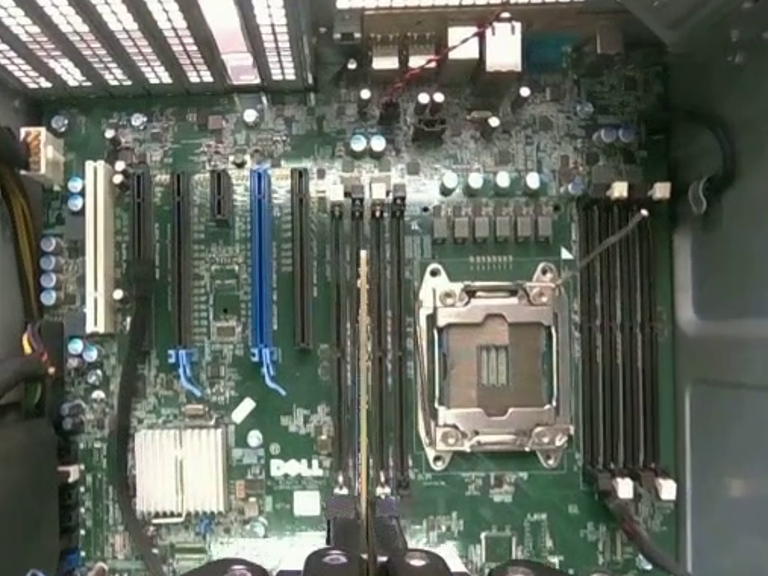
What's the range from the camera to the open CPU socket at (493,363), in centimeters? It's roughly 30.2 centimeters from the lens.
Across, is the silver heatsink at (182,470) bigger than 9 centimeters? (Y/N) N
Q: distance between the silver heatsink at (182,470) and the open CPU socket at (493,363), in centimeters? About 16.6 centimeters apart.
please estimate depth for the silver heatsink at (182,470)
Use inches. I'd say 11.9 inches.
